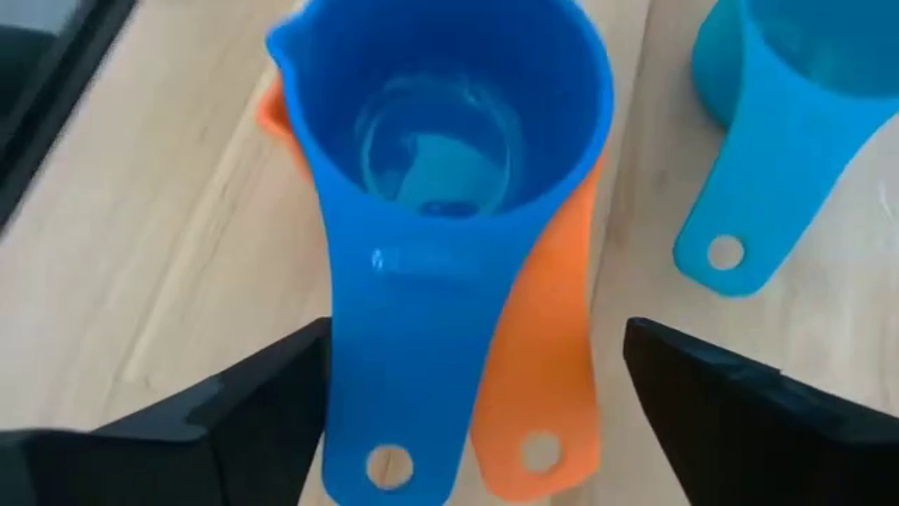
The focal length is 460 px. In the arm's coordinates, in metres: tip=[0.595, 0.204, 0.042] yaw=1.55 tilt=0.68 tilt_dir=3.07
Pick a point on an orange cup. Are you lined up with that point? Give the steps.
Orange cup: pixel (547, 350)
Where the gripper would land if lowered vertically: (491, 332)
Error right in the picture: about 0.011 m
Error up in the picture: about -0.005 m
Picture right, in the arm's axes = (cos(yaw), sin(yaw)) = (cos(1.55), sin(1.55)) = (0.021, 1.000)
Picture up, in the arm's axes = (-sin(yaw), cos(yaw)) = (-1.000, 0.021)
Move = error right * picture right + error up * picture up = 0.011 * (0.021, 1.000) + (-0.005) * (-1.000, 0.021) = (0.005, 0.011) m
Target = tip + move = (0.595, 0.204) + (0.005, 0.011) = (0.600, 0.215) m
Distance to move = sqrt(0.005^2 + 0.011^2) = 0.012 m
Lined up (within 0.02 m)? 0.012 < 0.02, so yes
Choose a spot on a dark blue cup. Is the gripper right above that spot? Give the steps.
Dark blue cup: pixel (448, 155)
Where the gripper would land if lowered vertically: (491, 332)
Error right in the picture: about -0.010 m
Error up in the picture: about 0.050 m
Picture right, in the arm's axes = (cos(yaw), sin(yaw)) = (cos(1.55), sin(1.55)) = (0.021, 1.000)
Picture up, in the arm's axes = (-sin(yaw), cos(yaw)) = (-1.000, 0.021)
Move = error right * picture right + error up * picture up = -0.010 * (0.021, 1.000) + 0.050 * (-1.000, 0.021) = (-0.050, -0.009) m
Target = tip + move = (0.595, 0.204) + (-0.050, -0.009) = (0.545, 0.195) m
Distance to move = sqrt((-0.050)^2 + (-0.009)^2) = 0.051 m
Lined up (within 0.02 m)? 0.051 >= 0.02, so no
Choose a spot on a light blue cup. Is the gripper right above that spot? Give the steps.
Light blue cup: pixel (801, 97)
Where the gripper would land if lowered vertically: (491, 332)
Error right in the picture: about 0.093 m
Error up in the picture: about 0.069 m
Picture right, in the arm's axes = (cos(yaw), sin(yaw)) = (cos(1.55), sin(1.55)) = (0.021, 1.000)
Picture up, in the arm's axes = (-sin(yaw), cos(yaw)) = (-1.000, 0.021)
Move = error right * picture right + error up * picture up = 0.093 * (0.021, 1.000) + 0.069 * (-1.000, 0.021) = (-0.067, 0.094) m
Target = tip + move = (0.595, 0.204) + (-0.067, 0.094) = (0.528, 0.298) m
Distance to move = sqrt((-0.067)^2 + 0.094^2) = 0.115 m
Lined up (within 0.02 m)? 0.115 >= 0.02, so no
